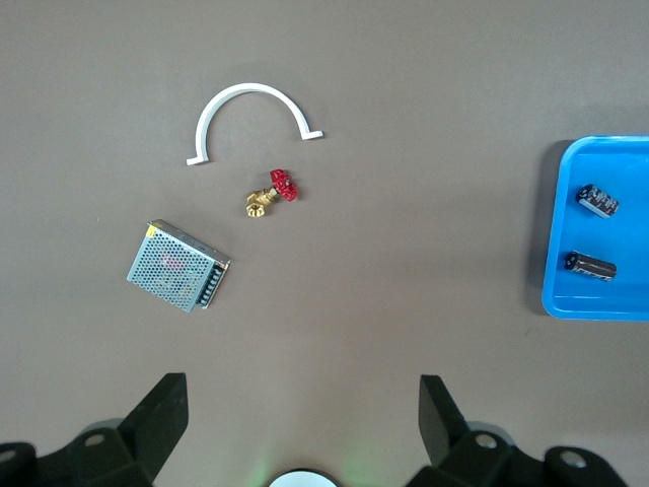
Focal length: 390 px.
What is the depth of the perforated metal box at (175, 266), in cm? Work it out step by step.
Physical span: about 12.7 cm
Edges: (140, 248), (216, 288)
Span in the image = sqrt((216 - 140)^2 + (288 - 248)^2) = 86 px
Distance = focal length * physical span / span in the image = 390 * 12.7 / 86 = 57.6 cm
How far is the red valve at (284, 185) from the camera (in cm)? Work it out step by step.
Physical span: about 5.0 cm
Edges: (273, 170), (294, 199)
Span in the image = sqrt((294 - 273)^2 + (199 - 170)^2) = 36 px
Distance = focal length * physical span / span in the image = 390 * 5.0 / 36 = 54.2 cm
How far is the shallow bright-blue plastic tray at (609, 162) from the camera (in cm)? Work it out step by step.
Physical span: about 26.6 cm
Edges: (595, 136), (595, 319)
Span in the image = 319 - 136 = 183 px
Distance = focal length * physical span / span in the image = 390 * 26.6 / 183 = 56.7 cm
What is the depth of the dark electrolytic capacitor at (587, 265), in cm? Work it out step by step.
Physical span: about 7.0 cm
Edges: (566, 259), (615, 274)
Span in the image = sqrt((615 - 566)^2 + (274 - 259)^2) = 51 px
Distance = focal length * physical span / span in the image = 390 * 7.0 / 51 = 53.5 cm
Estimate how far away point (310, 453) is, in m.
0.698
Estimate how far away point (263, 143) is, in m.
0.578
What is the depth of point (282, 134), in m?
0.574
